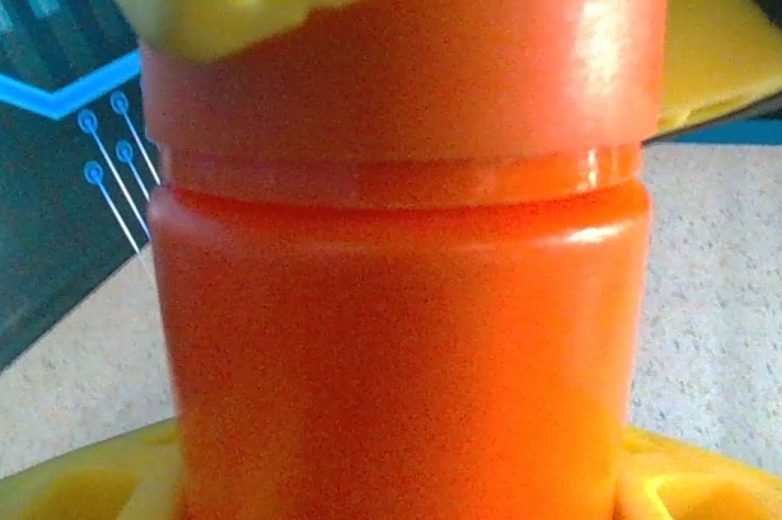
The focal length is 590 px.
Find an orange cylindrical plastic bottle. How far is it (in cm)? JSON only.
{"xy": [401, 203], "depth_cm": 4.6}
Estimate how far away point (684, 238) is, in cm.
41.4
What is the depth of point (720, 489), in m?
0.066
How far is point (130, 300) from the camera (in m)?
0.486
